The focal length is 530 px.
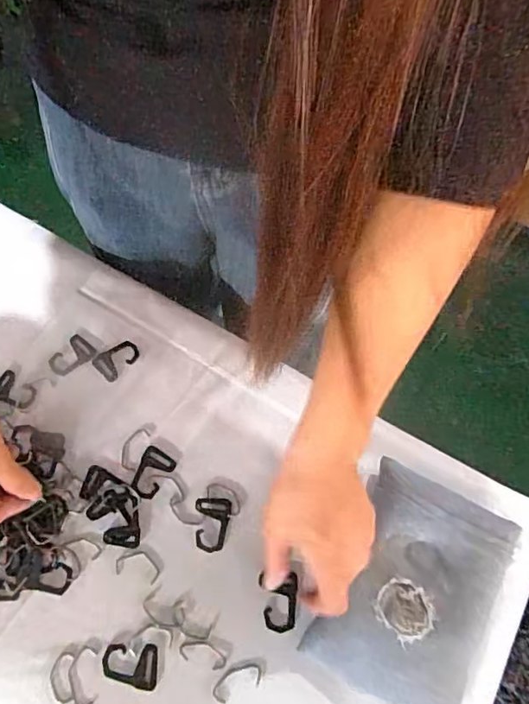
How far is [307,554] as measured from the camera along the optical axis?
0.369 metres

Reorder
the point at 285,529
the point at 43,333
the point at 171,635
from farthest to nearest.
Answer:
the point at 43,333 > the point at 171,635 > the point at 285,529

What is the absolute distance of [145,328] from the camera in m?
0.510

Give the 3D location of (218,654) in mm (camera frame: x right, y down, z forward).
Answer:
(-39, 231, 416)

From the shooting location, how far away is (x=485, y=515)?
45.2 cm

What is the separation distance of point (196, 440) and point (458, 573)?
0.734ft

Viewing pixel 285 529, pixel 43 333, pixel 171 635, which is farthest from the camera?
pixel 43 333

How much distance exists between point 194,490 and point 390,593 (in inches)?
6.56

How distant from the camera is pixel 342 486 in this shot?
35.6cm

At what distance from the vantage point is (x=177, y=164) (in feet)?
1.257

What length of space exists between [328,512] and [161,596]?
0.551ft

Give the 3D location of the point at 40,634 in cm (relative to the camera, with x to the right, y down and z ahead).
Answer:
(-17.9, 22.3, 40.7)

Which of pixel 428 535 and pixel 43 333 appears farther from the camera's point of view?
pixel 43 333

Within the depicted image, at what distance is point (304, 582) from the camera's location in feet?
1.430

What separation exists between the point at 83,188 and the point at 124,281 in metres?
0.110

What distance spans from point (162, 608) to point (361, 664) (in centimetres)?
15.1

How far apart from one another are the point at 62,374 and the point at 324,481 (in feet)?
0.880

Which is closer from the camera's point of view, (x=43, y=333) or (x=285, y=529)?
(x=285, y=529)

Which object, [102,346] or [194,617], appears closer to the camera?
[194,617]

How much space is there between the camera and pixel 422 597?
0.414m

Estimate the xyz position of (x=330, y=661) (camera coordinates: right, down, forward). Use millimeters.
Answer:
(43, 223, 406)

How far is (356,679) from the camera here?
40.2cm

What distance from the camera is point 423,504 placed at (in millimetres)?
445
